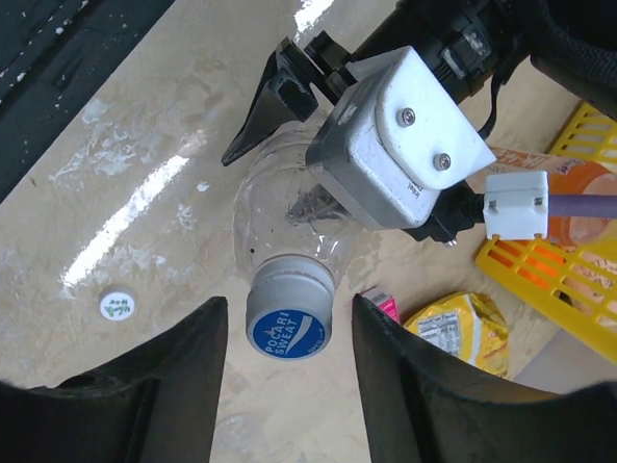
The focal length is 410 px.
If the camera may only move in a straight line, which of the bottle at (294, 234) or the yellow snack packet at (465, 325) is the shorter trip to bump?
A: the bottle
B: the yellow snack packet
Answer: A: the bottle
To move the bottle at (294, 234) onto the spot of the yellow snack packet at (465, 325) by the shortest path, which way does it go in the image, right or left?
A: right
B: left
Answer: A: right
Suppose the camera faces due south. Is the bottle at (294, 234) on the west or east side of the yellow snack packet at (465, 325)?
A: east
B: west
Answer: A: east
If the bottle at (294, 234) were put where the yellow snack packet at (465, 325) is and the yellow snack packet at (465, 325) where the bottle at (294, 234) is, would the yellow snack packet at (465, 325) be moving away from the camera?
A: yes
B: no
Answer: B: no
